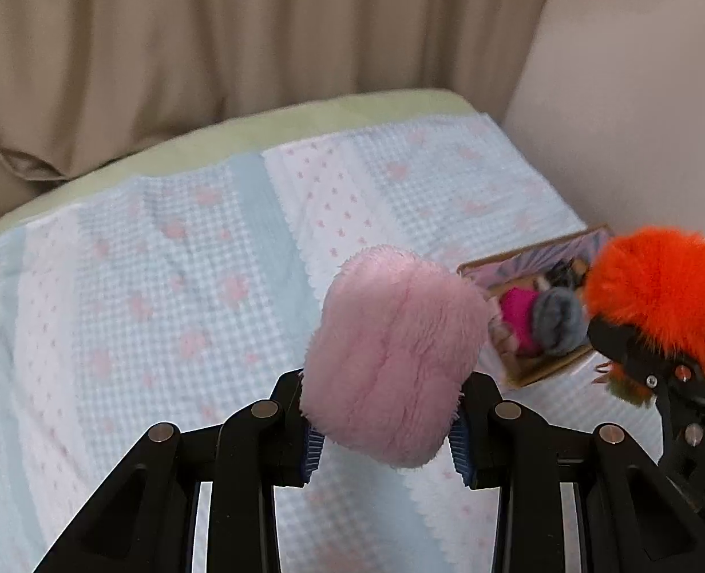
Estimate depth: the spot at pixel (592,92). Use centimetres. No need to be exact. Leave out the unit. 59
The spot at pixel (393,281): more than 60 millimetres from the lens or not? Yes.
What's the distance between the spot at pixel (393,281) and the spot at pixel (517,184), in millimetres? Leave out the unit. 623
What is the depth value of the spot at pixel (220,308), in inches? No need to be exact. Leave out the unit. 17
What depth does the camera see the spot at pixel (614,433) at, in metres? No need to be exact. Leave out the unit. 0.06
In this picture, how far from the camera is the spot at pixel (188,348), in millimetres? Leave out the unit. 413
